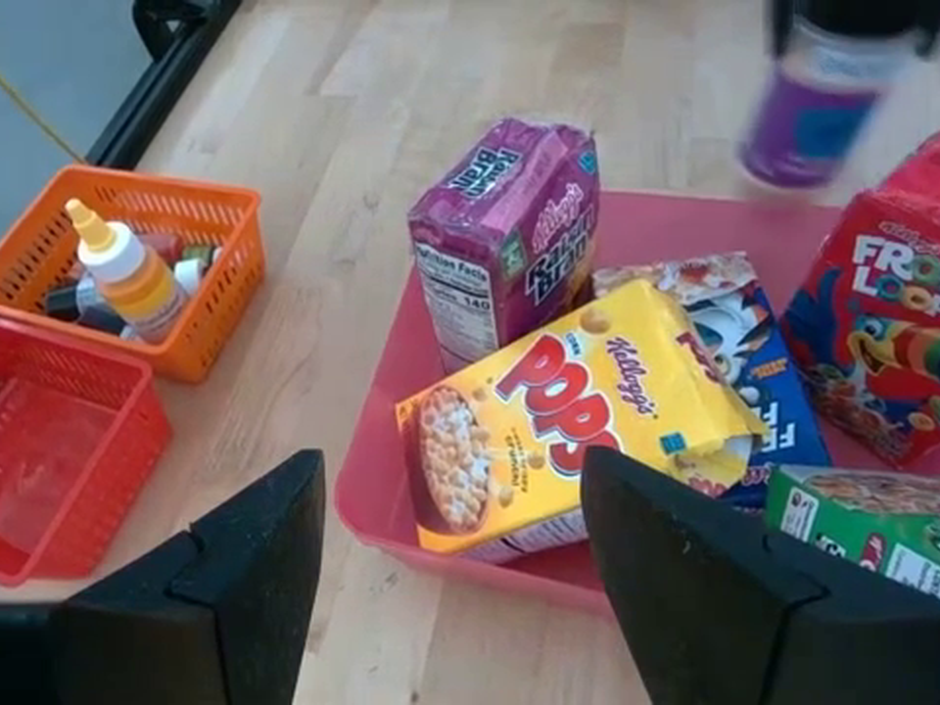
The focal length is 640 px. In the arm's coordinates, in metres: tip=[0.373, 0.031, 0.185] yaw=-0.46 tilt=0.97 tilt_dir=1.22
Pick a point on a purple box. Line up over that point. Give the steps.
Purple box: pixel (502, 204)
Going straight down, the gripper lands at: (488, 664)
Offset right in the picture ≈ 0.021 m
Offset up in the picture ≈ 0.131 m
Picture right, in the arm's axes = (cos(yaw), sin(yaw)) = (cos(-0.46), sin(-0.46)) = (0.896, -0.444)
Picture up, in the arm's axes = (-sin(yaw), cos(yaw)) = (0.444, 0.896)
Move = offset right × picture right + offset up × picture up = 0.021 × (0.896, -0.444) + 0.131 × (0.444, 0.896) = (0.077, 0.108) m
Goal = tip + move = (0.373, 0.031) + (0.077, 0.108) = (0.450, 0.139) m
Length of the move = √(0.077² + 0.108²) = 0.133 m
Already lined up (within 0.02 m)? 0.133 ≥ 0.02, so no
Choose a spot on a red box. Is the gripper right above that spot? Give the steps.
Red box: pixel (915, 324)
Going straight down, the gripper lands at: (488, 664)
Offset right in the picture ≈ 0.161 m
Offset up in the picture ≈ 0.090 m
Picture right, in the arm's axes = (cos(yaw), sin(yaw)) = (cos(-0.46), sin(-0.46)) = (0.896, -0.444)
Picture up, in the arm's axes = (-sin(yaw), cos(yaw)) = (0.444, 0.896)
Move = offset right × picture right + offset up × picture up = 0.161 × (0.896, -0.444) + 0.090 × (0.444, 0.896) = (0.184, 0.009) m
Goal = tip + move = (0.373, 0.031) + (0.184, 0.009) = (0.557, 0.040) m
Length of the move = √(0.184² + 0.009²) = 0.184 m
Lined up (within 0.02 m)? 0.184 ≥ 0.02, so no
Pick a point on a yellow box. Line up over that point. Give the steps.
Yellow box: pixel (572, 420)
Going straight down, the gripper lands at: (488, 664)
Offset right in the picture ≈ 0.040 m
Offset up in the picture ≈ 0.069 m
Picture right, in the arm's axes = (cos(yaw), sin(yaw)) = (cos(-0.46), sin(-0.46)) = (0.896, -0.444)
Picture up, in the arm's axes = (-sin(yaw), cos(yaw)) = (0.444, 0.896)
Move = offset right × picture right + offset up × picture up = 0.040 × (0.896, -0.444) + 0.069 × (0.444, 0.896) = (0.066, 0.044) m
Goal = tip + move = (0.373, 0.031) + (0.066, 0.044) = (0.439, 0.075) m
Length of the move = √(0.066² + 0.044²) = 0.079 m
Already lined up (within 0.02 m)? 0.079 ≥ 0.02, so no
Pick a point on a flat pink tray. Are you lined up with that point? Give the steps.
Flat pink tray: pixel (375, 449)
Going straight down, the gripper lands at: (488, 664)
Offset right in the picture ≈ -0.040 m
Offset up in the picture ≈ 0.078 m
Picture right, in the arm's axes = (cos(yaw), sin(yaw)) = (cos(-0.46), sin(-0.46)) = (0.896, -0.444)
Picture up, in the arm's axes = (-sin(yaw), cos(yaw)) = (0.444, 0.896)
Move = offset right × picture right + offset up × picture up = -0.040 × (0.896, -0.444) + 0.078 × (0.444, 0.896) = (-0.001, 0.088) m
Goal = tip + move = (0.373, 0.031) + (-0.001, 0.088) = (0.372, 0.119) m
Length of the move = √((-0.001)² + 0.088²) = 0.088 m
Lined up (within 0.02 m)? 0.088 ≥ 0.02, so no
